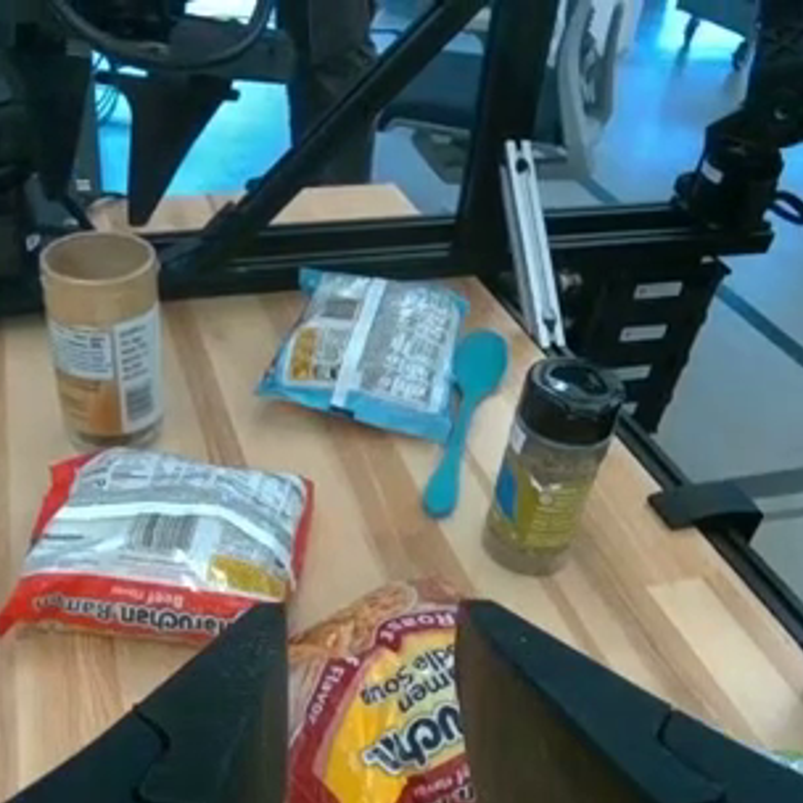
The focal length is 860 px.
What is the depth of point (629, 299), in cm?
72.8
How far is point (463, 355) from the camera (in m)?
0.57
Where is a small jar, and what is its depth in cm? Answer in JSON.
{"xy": [574, 392], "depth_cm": 37.9}
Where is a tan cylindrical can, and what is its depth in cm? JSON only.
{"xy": [99, 262], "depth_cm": 45.3}
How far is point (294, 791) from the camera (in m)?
0.32
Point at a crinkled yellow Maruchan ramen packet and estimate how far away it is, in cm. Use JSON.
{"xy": [381, 775], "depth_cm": 29.7}
